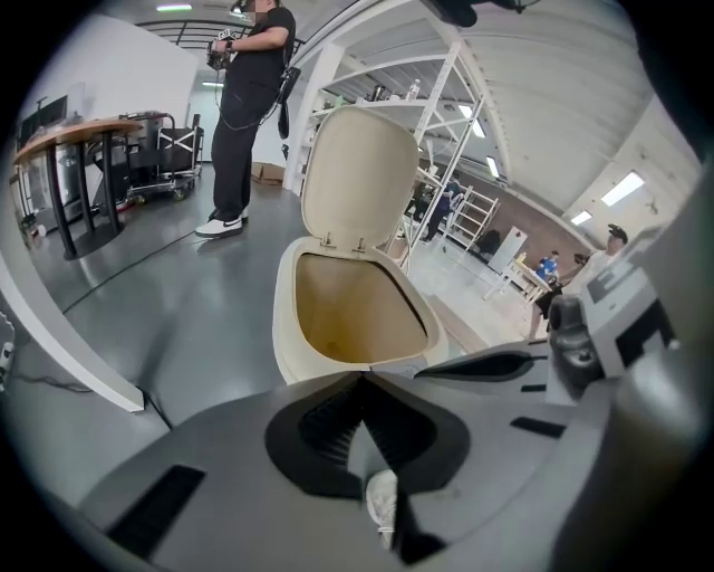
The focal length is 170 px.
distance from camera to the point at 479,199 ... 4347 mm
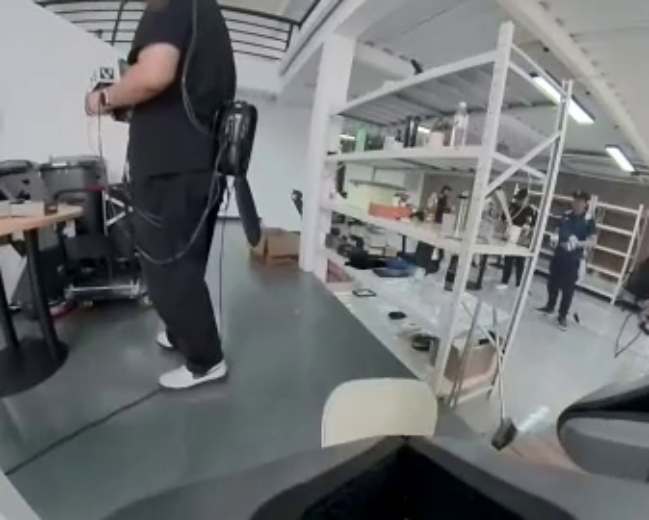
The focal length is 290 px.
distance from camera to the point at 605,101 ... 1917 mm
